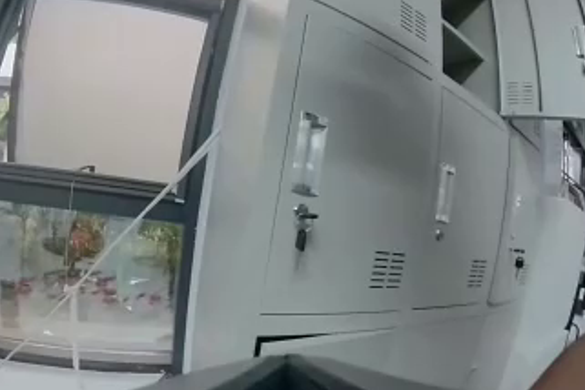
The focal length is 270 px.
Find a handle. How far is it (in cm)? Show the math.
Location: (310, 126)
Edge pixels: (304, 195), (314, 114)
Span in pixels = √((314 − 304)² + (195 − 114)²) = 82 px
Real span ≈ 10.8 cm
Distance = focal length × real span / span in pixels = 270 × 10.8 / 82 = 35.6 cm
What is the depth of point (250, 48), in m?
0.494
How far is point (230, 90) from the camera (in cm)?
64.0
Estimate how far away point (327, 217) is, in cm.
36.5
